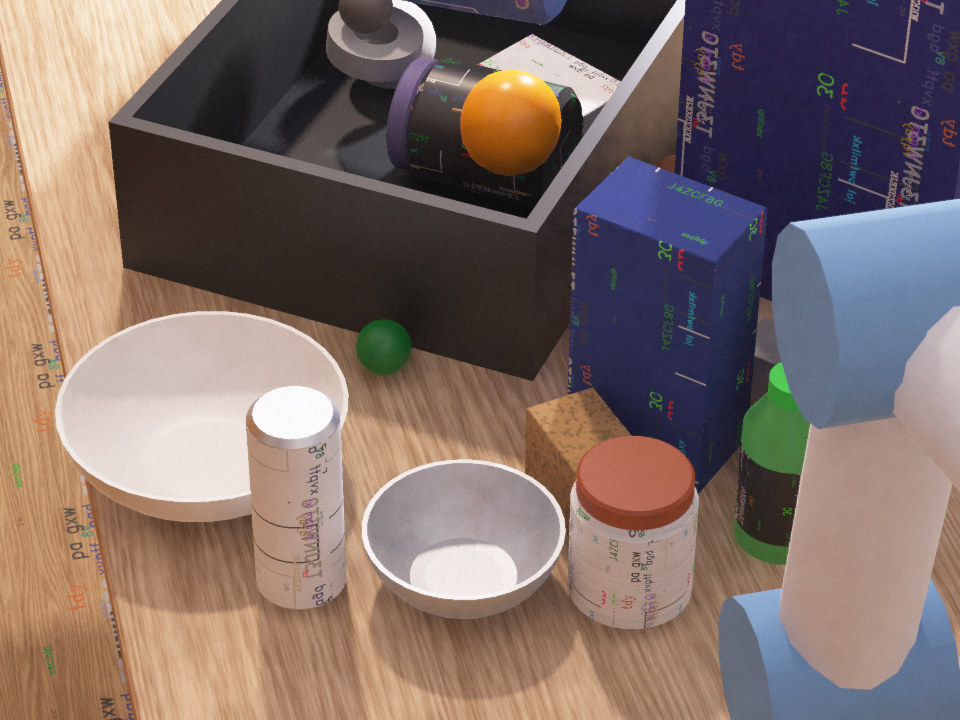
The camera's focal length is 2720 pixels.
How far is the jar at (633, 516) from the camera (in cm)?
157.2
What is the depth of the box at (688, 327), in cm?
164.4
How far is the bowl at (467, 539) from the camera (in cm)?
159.1
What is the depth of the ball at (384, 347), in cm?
173.1
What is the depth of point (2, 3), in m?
2.10
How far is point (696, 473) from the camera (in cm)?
166.2
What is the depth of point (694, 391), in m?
1.62
